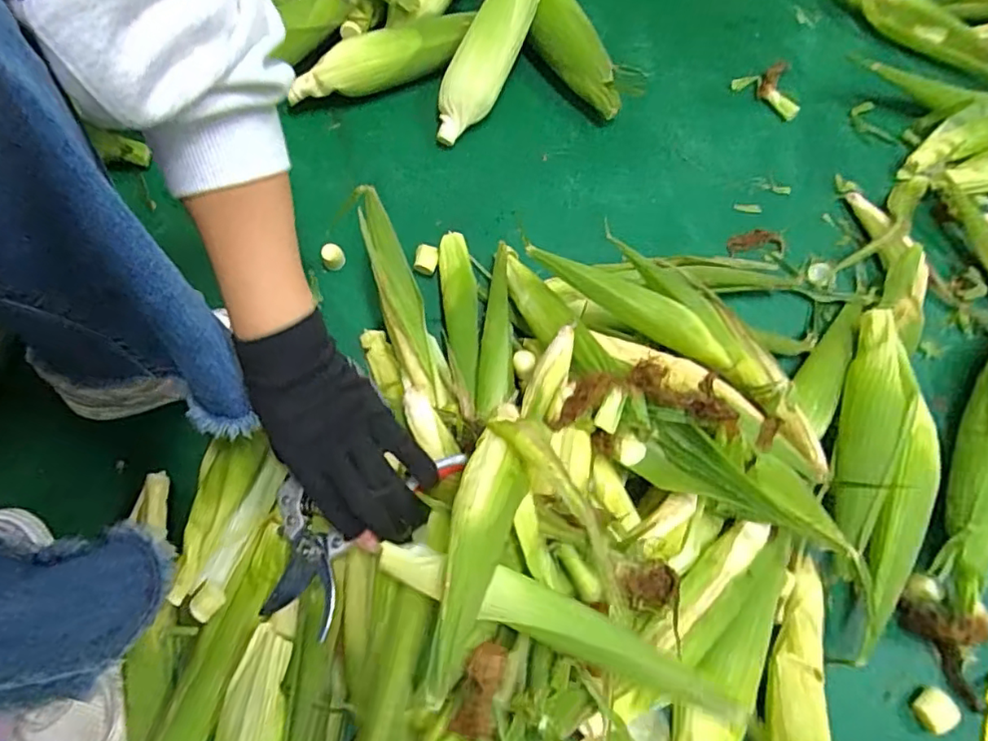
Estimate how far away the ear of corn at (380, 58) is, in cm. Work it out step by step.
Edges: (292, 84), (465, 34)
Actual span ≈ 21.3 cm
Span in the image = √((465 − 292)² + (84 − 34)²) = 180 px
Focal length ≈ 590 px
Depth = focal length × actual span ÷ span in the image = 590 × 21.3 ÷ 180 = 69.8 cm
